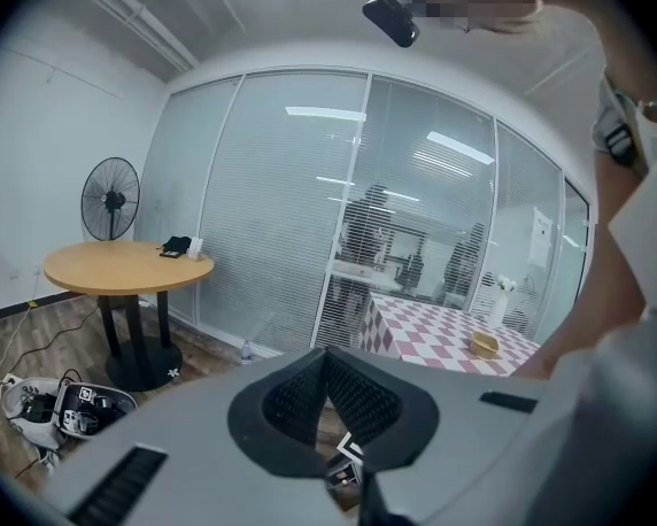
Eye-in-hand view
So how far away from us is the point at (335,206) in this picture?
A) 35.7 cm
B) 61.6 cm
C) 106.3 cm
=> C
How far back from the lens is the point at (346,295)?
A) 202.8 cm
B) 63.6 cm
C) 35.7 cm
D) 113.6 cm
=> D
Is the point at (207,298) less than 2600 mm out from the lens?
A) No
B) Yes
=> B
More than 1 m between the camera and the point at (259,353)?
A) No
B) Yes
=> B
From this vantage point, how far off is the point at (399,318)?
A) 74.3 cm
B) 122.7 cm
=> A
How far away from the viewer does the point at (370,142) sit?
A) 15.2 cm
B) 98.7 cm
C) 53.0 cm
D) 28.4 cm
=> B
